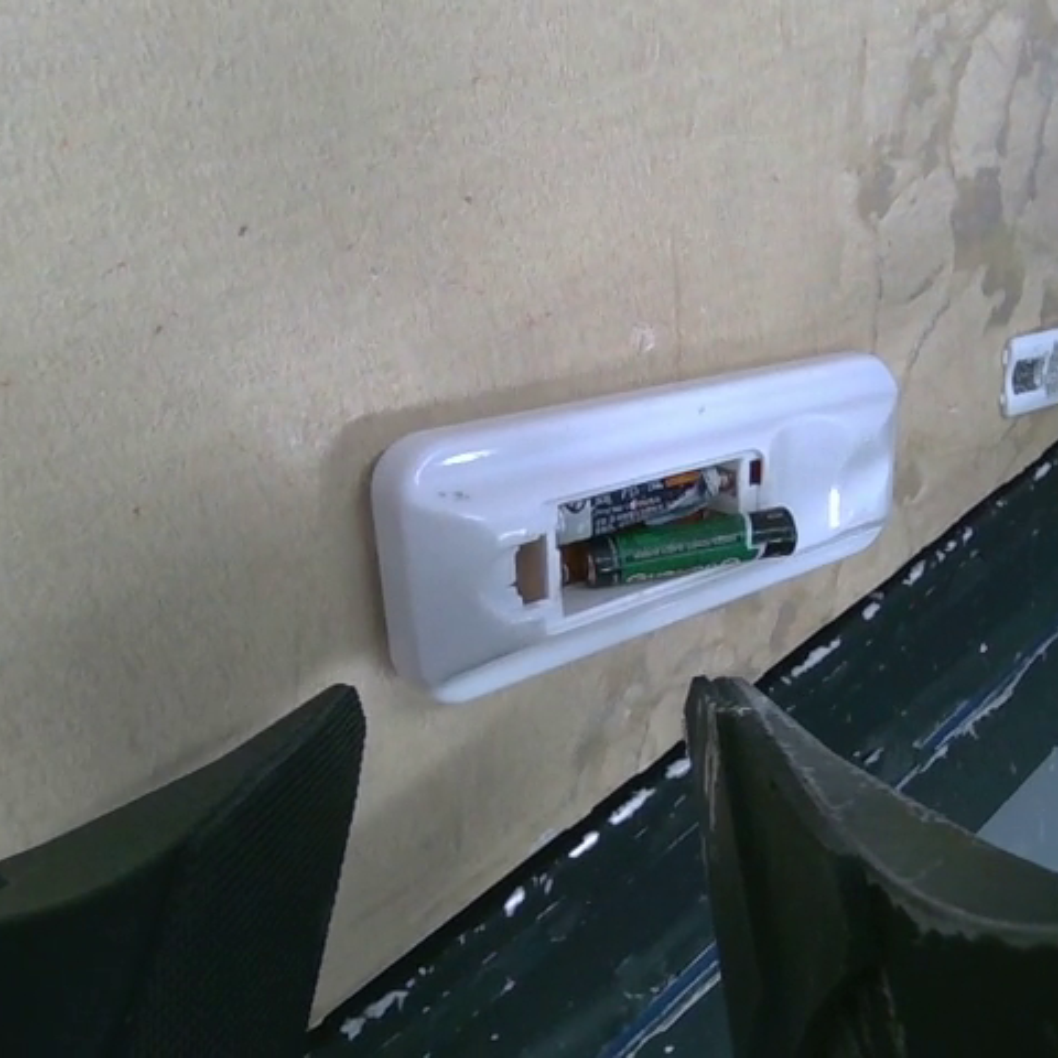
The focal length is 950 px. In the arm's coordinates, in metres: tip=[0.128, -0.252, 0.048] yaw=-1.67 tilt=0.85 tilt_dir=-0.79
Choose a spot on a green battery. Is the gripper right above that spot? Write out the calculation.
Green battery: pixel (649, 552)
Where the gripper would land: (473, 656)
Gap right in the picture: about 0.038 m
Gap up in the picture: about 0.014 m
Picture right, in the arm's axes = (cos(yaw), sin(yaw)) = (cos(-1.67), sin(-1.67)) = (-0.099, -0.995)
Picture up, in the arm's axes = (-sin(yaw), cos(yaw)) = (0.995, -0.099)
Move = gap right * picture right + gap up * picture up = 0.038 * (-0.099, -0.995) + 0.014 * (0.995, -0.099) = (0.010, -0.039) m
Target = tip + move = (0.128, -0.252) + (0.010, -0.039) = (0.138, -0.291) m
Length of the move = sqrt(0.010^2 + (-0.039)^2) = 0.040 m
Lined up (within 0.02 m)? 0.040 >= 0.02, so no
